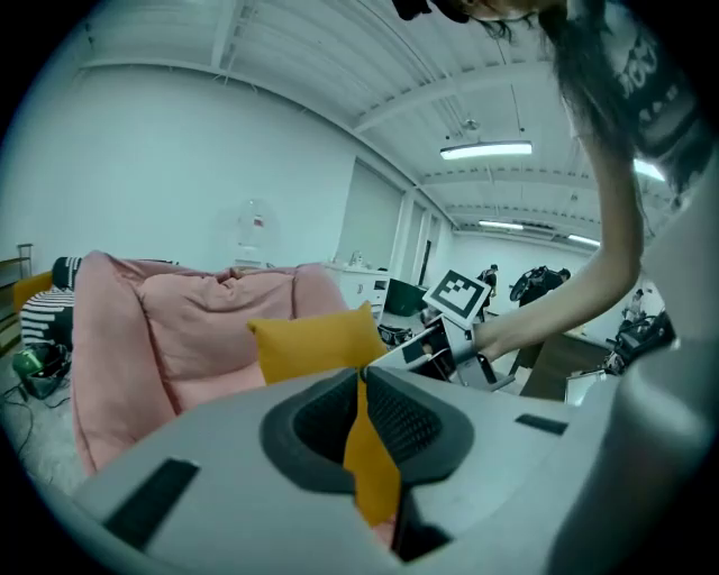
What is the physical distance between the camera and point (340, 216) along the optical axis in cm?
230.6

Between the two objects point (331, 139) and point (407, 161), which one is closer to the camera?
point (331, 139)

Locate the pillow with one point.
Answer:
(308, 341)

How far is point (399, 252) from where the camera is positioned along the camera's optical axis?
3.508 meters

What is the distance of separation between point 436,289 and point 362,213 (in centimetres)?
275.0

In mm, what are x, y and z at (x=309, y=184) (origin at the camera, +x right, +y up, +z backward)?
(-628, 1267, -1867)

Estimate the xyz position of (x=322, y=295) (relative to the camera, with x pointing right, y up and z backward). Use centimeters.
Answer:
(-11.5, -3.0, -51.5)

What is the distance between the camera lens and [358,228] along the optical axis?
2.696 m

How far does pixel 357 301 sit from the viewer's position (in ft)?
7.428

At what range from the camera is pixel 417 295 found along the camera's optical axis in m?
3.044

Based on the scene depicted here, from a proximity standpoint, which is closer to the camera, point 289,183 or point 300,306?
point 300,306

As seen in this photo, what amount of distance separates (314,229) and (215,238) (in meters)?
1.147

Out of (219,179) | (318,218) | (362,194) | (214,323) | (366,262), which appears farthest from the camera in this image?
(366,262)

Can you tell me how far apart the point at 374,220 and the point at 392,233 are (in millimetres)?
624

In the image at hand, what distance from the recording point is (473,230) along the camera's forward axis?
443.5 centimetres

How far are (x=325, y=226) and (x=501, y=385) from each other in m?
2.319

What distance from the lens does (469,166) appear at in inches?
90.12

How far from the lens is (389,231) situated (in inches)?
129.62
